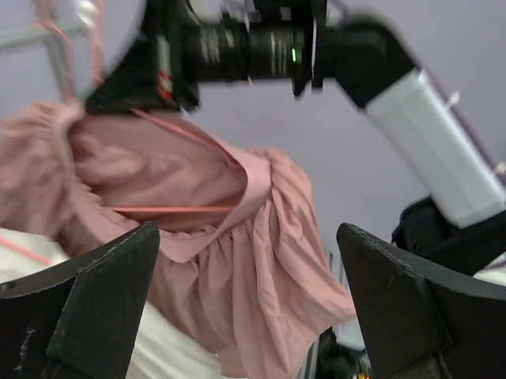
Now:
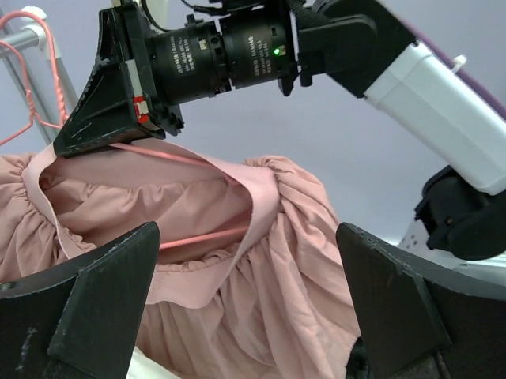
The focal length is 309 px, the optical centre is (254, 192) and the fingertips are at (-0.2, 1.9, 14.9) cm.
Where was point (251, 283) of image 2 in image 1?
[229, 259]
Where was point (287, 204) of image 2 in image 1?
[276, 193]
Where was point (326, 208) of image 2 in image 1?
[308, 204]
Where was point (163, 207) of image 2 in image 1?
[166, 175]
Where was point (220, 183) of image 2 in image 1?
[221, 164]
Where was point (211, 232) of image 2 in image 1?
[204, 206]
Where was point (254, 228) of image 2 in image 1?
[243, 208]
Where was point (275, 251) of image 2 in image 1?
[257, 232]
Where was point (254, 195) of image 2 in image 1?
[250, 178]
